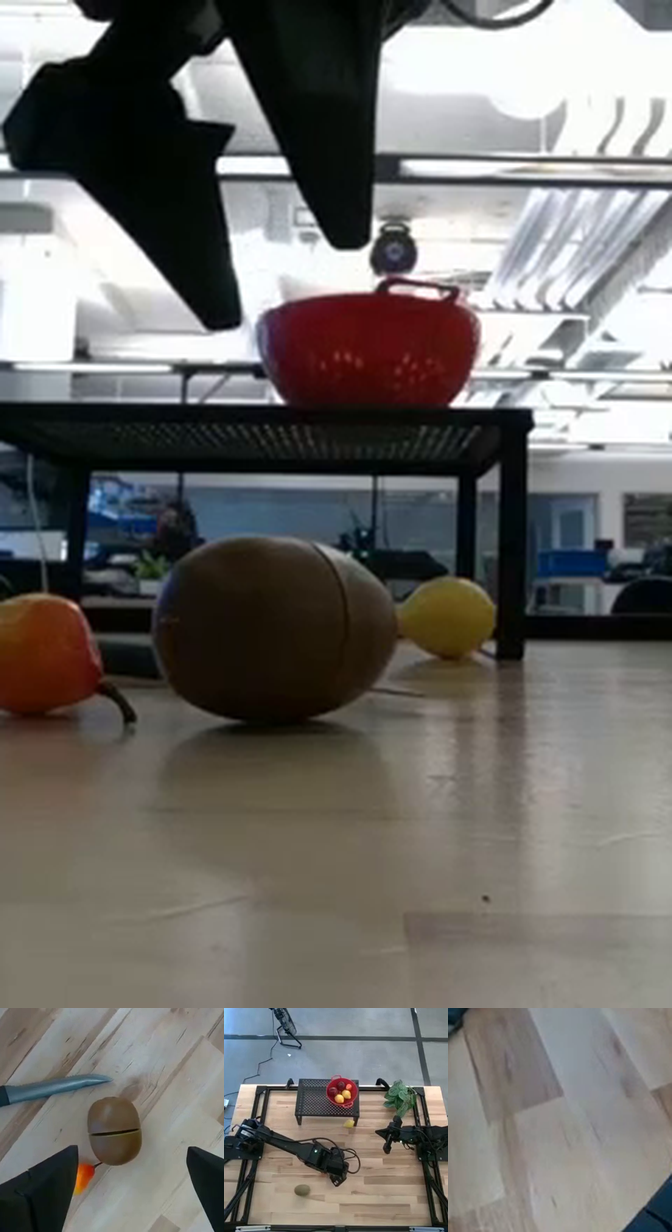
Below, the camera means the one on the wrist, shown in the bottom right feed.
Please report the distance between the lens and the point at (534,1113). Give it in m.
About 0.284 metres.
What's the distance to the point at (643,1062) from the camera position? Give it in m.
About 0.291 metres.
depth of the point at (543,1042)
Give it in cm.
About 31.9 centimetres.
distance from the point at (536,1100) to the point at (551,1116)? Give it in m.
About 0.015 metres.
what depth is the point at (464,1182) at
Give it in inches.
About 10.4 inches.
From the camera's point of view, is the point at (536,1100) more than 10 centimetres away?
Yep.
